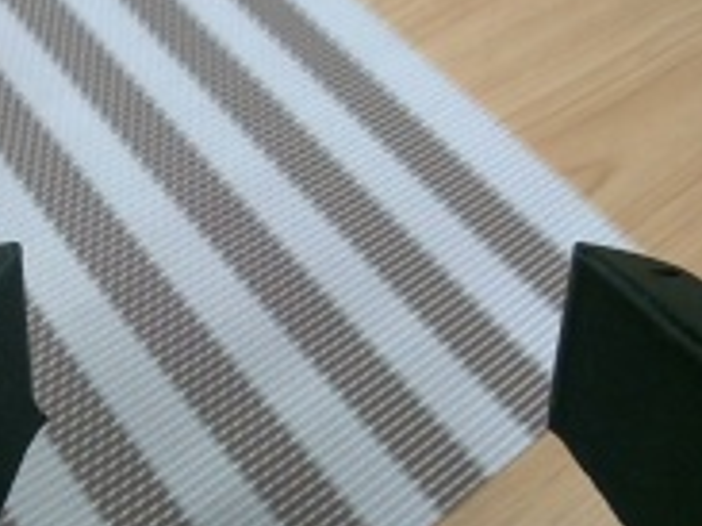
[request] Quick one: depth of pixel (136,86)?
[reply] Close to 17.7 centimetres.
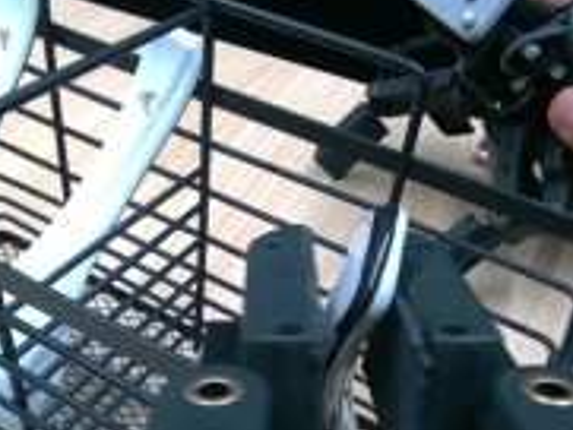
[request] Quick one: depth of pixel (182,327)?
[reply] Close to 26.2 centimetres.
